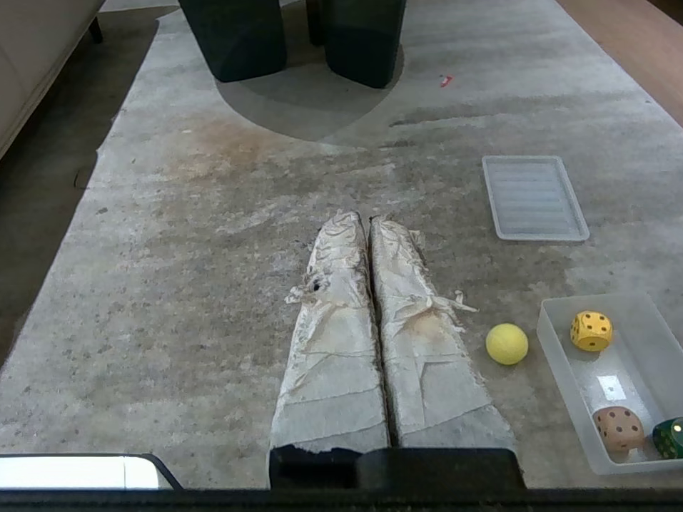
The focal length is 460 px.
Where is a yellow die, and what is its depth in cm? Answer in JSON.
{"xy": [592, 327], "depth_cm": 74.5}
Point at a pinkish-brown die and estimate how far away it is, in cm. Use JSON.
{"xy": [620, 428], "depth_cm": 63.9}
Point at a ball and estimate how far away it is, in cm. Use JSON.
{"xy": [506, 339], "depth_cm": 74.3}
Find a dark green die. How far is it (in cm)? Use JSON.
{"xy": [681, 439], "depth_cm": 62.4}
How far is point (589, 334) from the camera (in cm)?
74.0
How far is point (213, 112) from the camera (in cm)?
136.4
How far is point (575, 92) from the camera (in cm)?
128.6
